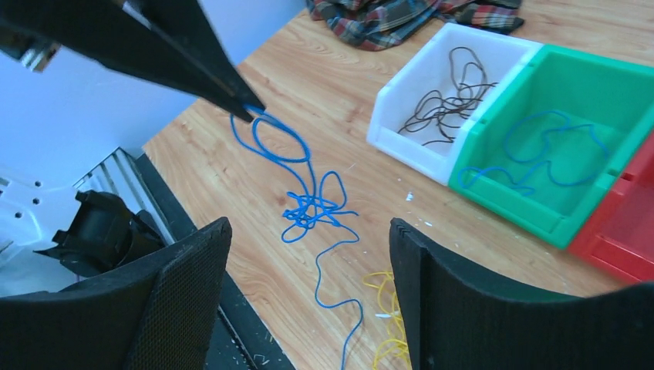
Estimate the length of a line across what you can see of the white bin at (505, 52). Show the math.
Actual size ≈ 18.7 cm
Opposite edges: (398, 159), (486, 30)
Size in pixels = √((486 - 398)² + (159 - 30)²) = 156 px
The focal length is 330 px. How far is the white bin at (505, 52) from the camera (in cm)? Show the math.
Depth = focal length × actual size / size in pixels = 330 × 18.7 / 156 = 39.6 cm
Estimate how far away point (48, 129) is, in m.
0.58
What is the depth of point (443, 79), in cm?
46.5
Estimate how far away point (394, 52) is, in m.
0.55
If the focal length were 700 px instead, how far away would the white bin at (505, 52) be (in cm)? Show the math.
Depth = focal length × actual size / size in pixels = 700 × 18.7 / 156 = 83.9 cm
